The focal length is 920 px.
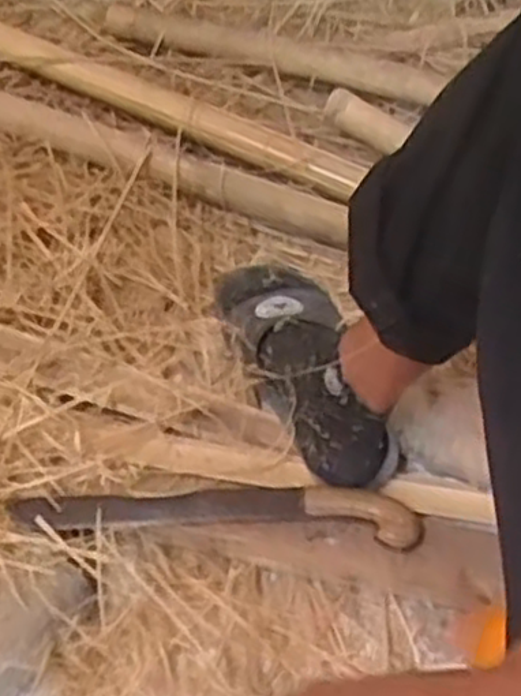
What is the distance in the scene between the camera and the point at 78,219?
3.100 feet

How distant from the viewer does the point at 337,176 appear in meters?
0.922

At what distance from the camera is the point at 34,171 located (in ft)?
3.181

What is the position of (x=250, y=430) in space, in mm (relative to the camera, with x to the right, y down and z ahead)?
(-8, 72, 837)

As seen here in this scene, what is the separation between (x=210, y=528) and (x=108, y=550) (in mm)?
81

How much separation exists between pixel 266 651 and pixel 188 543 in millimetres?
106

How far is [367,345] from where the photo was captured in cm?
68.7

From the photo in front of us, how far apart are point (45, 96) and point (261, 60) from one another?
24.5 centimetres

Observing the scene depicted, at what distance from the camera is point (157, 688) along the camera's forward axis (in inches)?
30.11

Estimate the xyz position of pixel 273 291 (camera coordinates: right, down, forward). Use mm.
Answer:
(13, -54, 868)

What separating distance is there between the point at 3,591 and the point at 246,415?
24.0 cm

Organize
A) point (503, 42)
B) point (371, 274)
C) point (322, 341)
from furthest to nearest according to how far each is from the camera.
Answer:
1. point (322, 341)
2. point (371, 274)
3. point (503, 42)

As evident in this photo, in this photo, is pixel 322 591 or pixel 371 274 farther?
pixel 322 591

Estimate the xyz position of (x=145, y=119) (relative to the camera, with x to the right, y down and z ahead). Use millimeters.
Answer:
(-124, -246, 983)

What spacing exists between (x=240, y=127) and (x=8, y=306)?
0.288 m

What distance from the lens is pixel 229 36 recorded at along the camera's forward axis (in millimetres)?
1026

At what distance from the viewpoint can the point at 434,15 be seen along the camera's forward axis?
1070 millimetres

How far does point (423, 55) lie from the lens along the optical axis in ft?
3.336

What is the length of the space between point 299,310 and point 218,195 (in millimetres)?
176

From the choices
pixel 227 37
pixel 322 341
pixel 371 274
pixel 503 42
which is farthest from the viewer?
pixel 227 37

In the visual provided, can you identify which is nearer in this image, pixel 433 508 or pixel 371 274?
pixel 371 274

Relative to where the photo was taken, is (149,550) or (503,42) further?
(149,550)

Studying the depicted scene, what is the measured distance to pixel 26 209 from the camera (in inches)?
36.97
